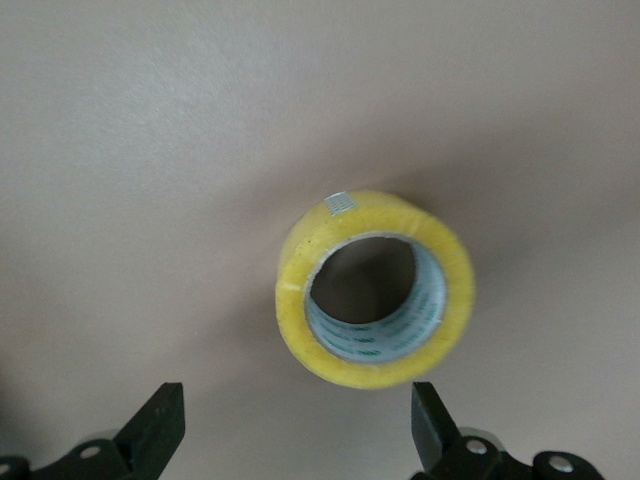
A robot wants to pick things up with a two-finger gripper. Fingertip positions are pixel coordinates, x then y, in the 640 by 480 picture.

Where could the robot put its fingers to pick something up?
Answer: [[274, 335], [333, 303]]

